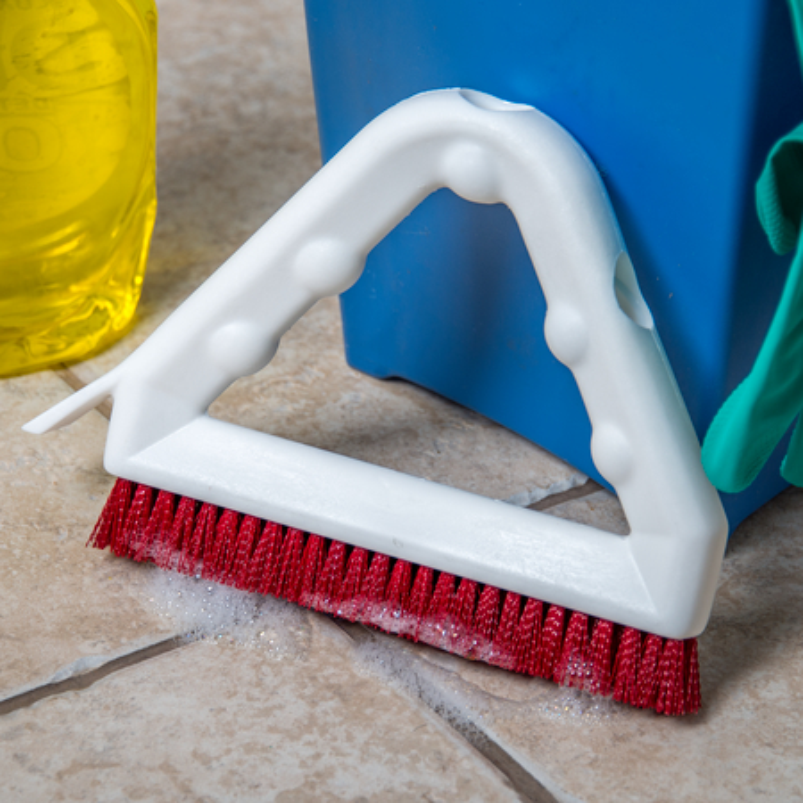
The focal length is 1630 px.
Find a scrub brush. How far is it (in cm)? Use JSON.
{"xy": [395, 513], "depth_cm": 57.4}
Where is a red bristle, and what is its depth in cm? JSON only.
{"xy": [398, 598], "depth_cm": 58.0}
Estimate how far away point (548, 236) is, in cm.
54.8
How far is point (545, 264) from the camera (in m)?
0.551
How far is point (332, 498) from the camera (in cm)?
58.1
